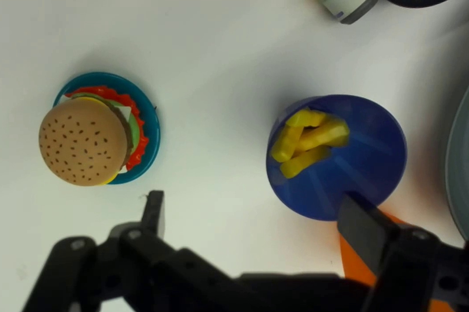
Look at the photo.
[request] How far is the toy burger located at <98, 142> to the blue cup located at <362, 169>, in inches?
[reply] Close to 7.1 inches.
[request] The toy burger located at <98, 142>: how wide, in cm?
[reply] I'd say 9.1 centimetres.
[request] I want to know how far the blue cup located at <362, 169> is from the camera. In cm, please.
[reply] It's 21.9 centimetres away.
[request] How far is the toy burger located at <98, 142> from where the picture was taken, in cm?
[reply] It's roughly 22.5 centimetres from the lens.
